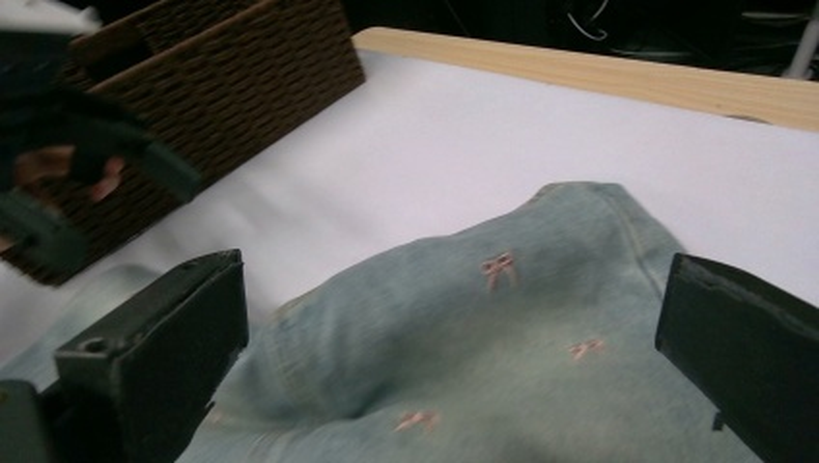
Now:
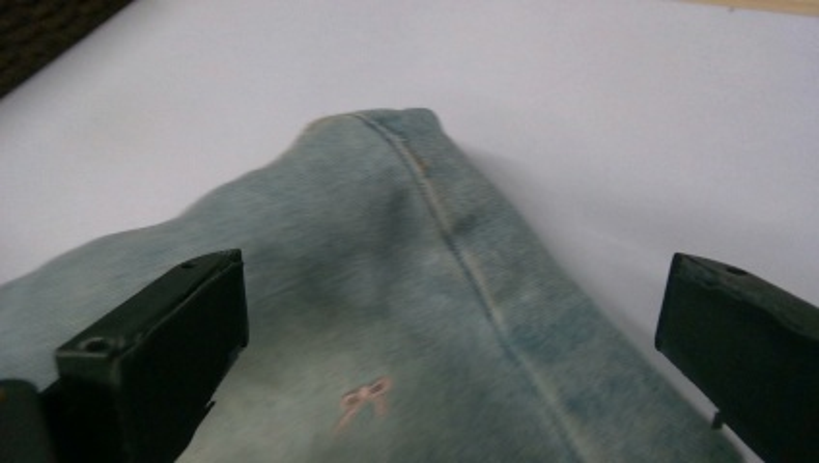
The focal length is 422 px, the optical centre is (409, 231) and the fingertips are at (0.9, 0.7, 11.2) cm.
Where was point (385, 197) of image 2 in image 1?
[607, 231]
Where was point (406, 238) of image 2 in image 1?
[614, 257]
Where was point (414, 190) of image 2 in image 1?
[622, 229]
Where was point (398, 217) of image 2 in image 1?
[612, 244]
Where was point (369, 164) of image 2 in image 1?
[598, 211]
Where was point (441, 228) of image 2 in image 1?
[636, 254]
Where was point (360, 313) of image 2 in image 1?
[579, 300]
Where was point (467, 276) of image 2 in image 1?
[651, 285]
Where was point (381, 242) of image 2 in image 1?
[602, 257]
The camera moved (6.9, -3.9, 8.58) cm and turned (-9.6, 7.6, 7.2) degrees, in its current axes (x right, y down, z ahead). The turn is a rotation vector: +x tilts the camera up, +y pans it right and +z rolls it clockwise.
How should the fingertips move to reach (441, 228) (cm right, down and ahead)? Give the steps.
In image 1: (636, 254)
Lens distortion: small
With the camera's turn undone = (636, 254) rotated by (9.6, -7.6, -7.2) degrees = (567, 160)
Parallax in x = 567 − 441 = 126 px
Pixels from centre = 567 − 409 = 158 px
Depth = (focal length × move right − pixels from centre × move ahead) / parallax = (422 × 6.9 − 158 × 8.58) / 126 = (2911.8 − 1355.64) / 126 = 1556.16 / 126 = 12.4 cm
Right of the camera = (x − centre x) × depth / focal length = (441 − 409) × 12.4 / 422 = 0.9 cm
Down from the camera = (y − centre y) × depth / focal length = (228 − 231) × 12.4 / 422 = -0.1 cm
Offset = (right, down, depth) − fingertips = (0.9, -0.1, 12.4) − (0.9, 0.7, 11.2) = (0.0, -0.8, 1.2) cm
Is that point where the fingertips would close? maybe
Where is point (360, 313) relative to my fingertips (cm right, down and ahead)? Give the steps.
In image 1: (579, 300)
Lens distortion: small
With the camera's turn undone = (579, 300) rotated by (9.6, -7.6, -7.2) degrees = (518, 210)
Parallax in x = 518 − 360 = 158 px
Pixels from centre = 518 − 409 = 109 px
Depth = (focal length × move right − pixels from centre × move ahead) / parallax = (422 × 6.9 − 109 × 8.58) / 158 = (2911.8 − 935.22) / 158 = 1976.58 / 158 = 12.5 cm
Right of the camera = (x − centre x) × depth / focal length = (360 − 409) × 12.5 / 422 = -1.5 cm
Down from the camera = (y − centre y) × depth / focal length = (313 − 231) × 12.5 / 422 = 2.4 cm
Offset = (right, down, depth) − fingertips = (-1.5, 2.4, 12.5) − (0.9, 0.7, 11.2) = (-2.4, 1.7, 1.3) cm
Is that point where the fingertips would close? no
